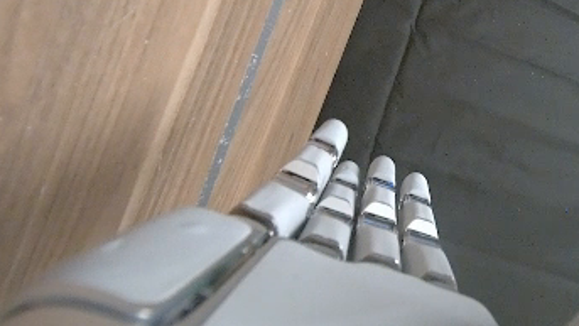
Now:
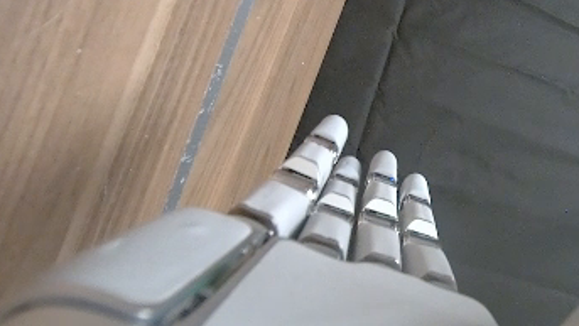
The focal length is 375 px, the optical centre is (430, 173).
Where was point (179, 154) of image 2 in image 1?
[219, 136]
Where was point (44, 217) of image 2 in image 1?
[113, 187]
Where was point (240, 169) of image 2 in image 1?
[268, 152]
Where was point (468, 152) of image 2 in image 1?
[482, 143]
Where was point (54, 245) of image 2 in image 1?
[119, 213]
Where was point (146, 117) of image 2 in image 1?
[194, 102]
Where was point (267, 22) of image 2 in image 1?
[296, 16]
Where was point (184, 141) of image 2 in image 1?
[223, 124]
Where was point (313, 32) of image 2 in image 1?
[335, 25]
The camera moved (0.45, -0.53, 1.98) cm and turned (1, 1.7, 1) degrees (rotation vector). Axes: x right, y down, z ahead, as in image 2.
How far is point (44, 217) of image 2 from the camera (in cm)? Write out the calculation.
In image 1: (113, 187)
Lens distortion: small
With the camera's turn undone = (113, 187) rotated by (-1, -1.7, -1) degrees = (93, 200)
Parallax in x = 93 − 44 = 49 px
Pixels from centre = 93 − 430 = -337 px
Depth = (focal length × move right − pixels from centre × move ahead) / parallax = (375 × 0.45 − (-337) × 1.98) / 49 = (168.75 − (-667.26)) / 49 = 836.01 / 49 = 17.1 cm
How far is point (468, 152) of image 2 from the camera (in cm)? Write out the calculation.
In image 1: (482, 143)
Lens distortion: small
With the camera's turn undone = (482, 143) rotated by (-1, -1.7, -1) degrees = (470, 149)
Parallax in y = 149 − 152 = -3 px, too small to triangulate
Depth ≈ 57.2 cm
